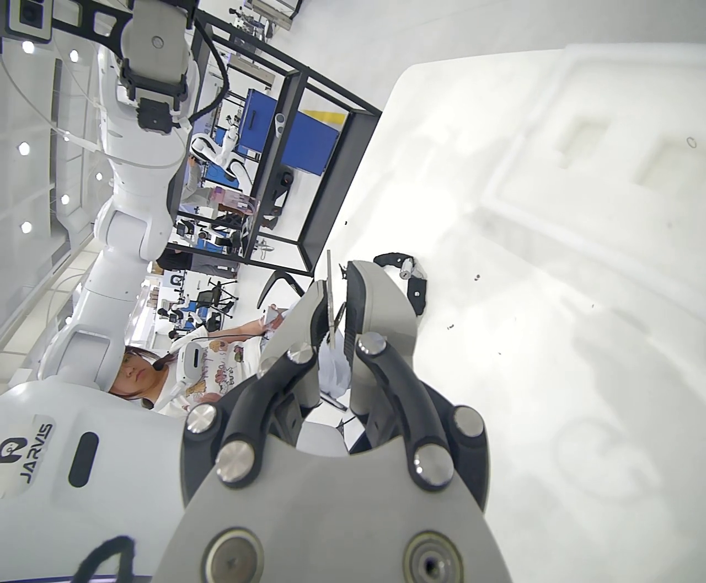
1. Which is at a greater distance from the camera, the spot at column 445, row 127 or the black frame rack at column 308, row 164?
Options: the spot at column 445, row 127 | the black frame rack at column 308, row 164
the black frame rack at column 308, row 164
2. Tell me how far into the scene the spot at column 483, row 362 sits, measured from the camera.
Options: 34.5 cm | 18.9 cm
34.5 cm
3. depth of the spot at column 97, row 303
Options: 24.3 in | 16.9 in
16.9 in
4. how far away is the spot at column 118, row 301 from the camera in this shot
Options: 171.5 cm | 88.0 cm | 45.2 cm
45.2 cm
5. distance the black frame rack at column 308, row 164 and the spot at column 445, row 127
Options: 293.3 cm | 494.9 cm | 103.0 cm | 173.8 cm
173.8 cm
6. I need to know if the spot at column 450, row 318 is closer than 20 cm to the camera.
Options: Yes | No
No
